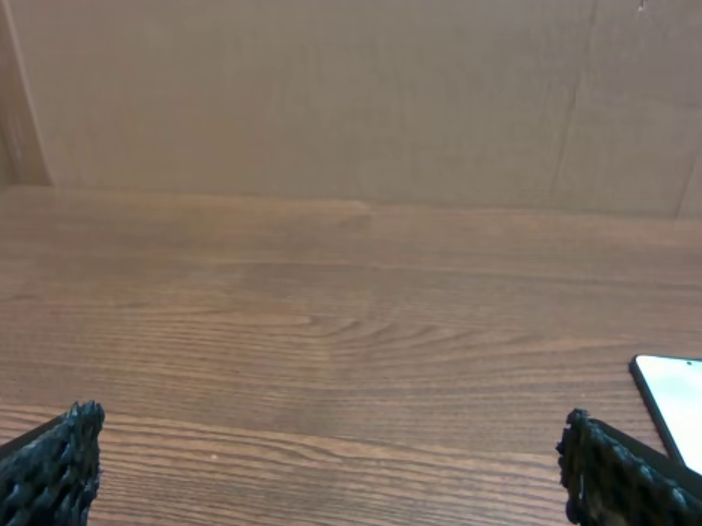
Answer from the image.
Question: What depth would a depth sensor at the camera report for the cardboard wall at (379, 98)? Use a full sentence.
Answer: From the viewpoint of this photo, the cardboard wall at (379, 98) is 56 cm away.

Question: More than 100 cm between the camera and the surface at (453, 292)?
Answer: no

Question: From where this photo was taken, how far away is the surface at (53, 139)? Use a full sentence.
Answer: The range from the camera to the surface at (53, 139) is 62 cm.

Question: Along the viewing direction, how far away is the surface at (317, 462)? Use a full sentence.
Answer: By my estimate, the surface at (317, 462) is 28 cm from the camera.

